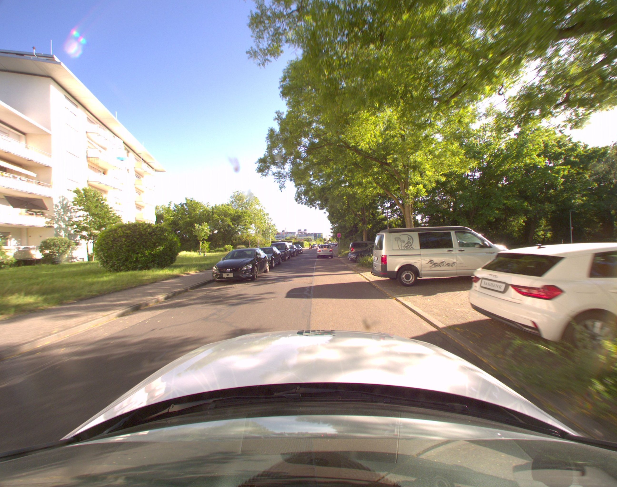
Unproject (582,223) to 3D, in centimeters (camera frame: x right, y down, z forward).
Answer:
(3975, -273, 3402)

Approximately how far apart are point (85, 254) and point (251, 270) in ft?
89.8

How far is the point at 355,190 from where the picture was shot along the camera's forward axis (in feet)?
51.0

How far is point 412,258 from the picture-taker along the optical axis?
8.00 meters

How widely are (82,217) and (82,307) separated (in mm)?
23025

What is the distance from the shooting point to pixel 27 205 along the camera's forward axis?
1930cm

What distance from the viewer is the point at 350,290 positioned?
7.50m

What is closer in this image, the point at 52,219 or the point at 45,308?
the point at 45,308

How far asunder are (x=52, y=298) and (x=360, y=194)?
50.4ft

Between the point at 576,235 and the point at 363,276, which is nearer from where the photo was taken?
the point at 363,276

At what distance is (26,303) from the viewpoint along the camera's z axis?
580 centimetres

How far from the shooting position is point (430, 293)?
6.77 meters

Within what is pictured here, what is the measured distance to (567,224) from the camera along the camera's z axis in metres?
32.2

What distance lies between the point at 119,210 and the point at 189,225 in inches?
871

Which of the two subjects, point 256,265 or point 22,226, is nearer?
point 256,265

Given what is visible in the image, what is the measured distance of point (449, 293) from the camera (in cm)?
663

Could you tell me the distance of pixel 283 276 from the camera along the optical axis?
10844 mm

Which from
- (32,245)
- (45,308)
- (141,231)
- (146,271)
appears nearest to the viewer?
(45,308)

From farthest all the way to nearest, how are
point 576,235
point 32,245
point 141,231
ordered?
point 576,235
point 32,245
point 141,231

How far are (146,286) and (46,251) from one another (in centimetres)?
1826

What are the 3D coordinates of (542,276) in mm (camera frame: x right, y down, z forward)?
(3132, 466, 3153)

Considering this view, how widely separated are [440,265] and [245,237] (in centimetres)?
5109

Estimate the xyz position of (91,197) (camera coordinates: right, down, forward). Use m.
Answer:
(-21.66, -4.36, 22.61)
